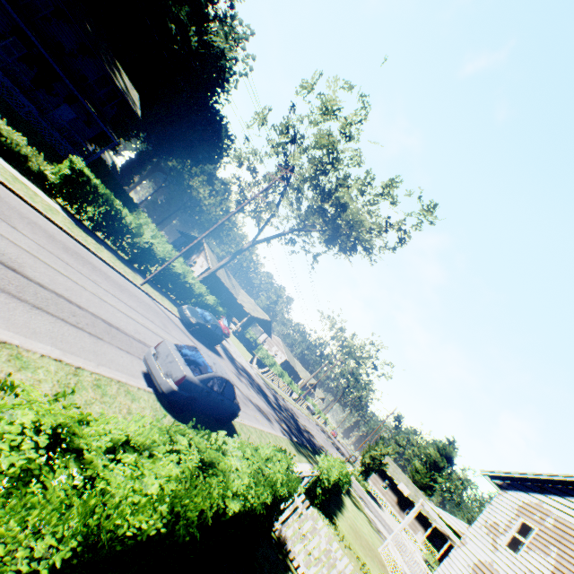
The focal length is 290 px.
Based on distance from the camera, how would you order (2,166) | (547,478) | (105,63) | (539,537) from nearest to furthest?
(2,166), (539,537), (547,478), (105,63)

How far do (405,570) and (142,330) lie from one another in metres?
19.3

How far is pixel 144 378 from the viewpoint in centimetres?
859

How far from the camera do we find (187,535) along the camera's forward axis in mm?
3387

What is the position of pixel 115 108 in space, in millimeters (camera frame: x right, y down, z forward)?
(-17392, -18028, 29062)

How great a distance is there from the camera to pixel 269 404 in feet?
83.4

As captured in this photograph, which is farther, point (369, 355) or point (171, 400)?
point (369, 355)

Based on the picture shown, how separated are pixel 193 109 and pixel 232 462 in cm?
6079

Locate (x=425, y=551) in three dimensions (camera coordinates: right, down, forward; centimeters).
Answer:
(2046, 3900, 4238)

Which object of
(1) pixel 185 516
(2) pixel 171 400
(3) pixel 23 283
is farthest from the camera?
(2) pixel 171 400

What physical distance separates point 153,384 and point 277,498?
5158 mm

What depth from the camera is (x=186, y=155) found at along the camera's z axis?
53.3 metres

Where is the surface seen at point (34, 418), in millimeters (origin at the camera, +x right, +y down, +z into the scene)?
(-1830, 952, 2080)

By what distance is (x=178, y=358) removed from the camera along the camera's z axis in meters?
8.49

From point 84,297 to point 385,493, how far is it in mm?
60222

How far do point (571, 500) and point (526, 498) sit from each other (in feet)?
6.76

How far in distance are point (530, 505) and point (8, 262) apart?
22.5 meters

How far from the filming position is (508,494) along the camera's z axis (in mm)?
15102

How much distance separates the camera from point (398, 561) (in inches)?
675

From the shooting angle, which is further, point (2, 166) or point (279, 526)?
point (2, 166)

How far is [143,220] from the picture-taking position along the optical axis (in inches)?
1496

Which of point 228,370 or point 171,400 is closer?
point 171,400

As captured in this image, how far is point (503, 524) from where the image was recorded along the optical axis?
45.9ft
